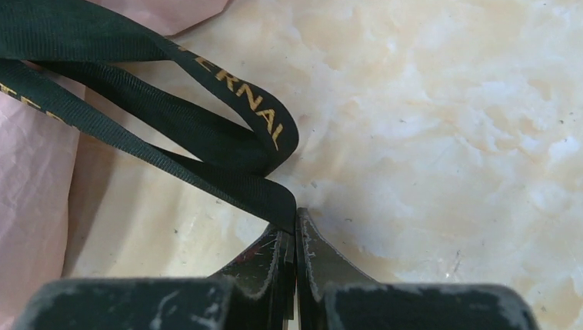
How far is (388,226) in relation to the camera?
0.145m

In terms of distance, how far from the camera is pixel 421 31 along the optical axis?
0.154m

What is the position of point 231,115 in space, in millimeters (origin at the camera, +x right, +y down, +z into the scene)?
(-29, -24, 164)

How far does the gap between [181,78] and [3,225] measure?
3.79 inches

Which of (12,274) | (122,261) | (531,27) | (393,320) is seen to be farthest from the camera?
(122,261)

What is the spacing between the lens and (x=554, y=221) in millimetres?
133

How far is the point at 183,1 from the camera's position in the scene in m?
0.152

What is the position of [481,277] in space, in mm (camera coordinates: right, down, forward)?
(80, 47, 136)

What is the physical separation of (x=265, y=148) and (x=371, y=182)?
0.164ft

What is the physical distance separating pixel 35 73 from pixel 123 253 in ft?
0.297

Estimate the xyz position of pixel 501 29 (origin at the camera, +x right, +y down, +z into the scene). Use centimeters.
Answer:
(9.5, -6.2, 14.7)

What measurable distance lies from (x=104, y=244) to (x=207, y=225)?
0.056 meters

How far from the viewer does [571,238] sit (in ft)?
0.431

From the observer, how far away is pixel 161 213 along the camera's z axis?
0.544ft

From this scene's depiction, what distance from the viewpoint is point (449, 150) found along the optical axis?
5.70 inches

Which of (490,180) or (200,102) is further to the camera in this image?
(200,102)

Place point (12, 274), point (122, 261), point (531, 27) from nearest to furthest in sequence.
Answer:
point (12, 274) → point (531, 27) → point (122, 261)

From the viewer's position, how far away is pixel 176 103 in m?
0.153

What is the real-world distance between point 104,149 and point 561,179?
216 mm

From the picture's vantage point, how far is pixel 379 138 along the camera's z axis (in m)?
0.151

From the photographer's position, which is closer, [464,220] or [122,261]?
[464,220]

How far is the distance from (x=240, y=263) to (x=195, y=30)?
0.136 metres
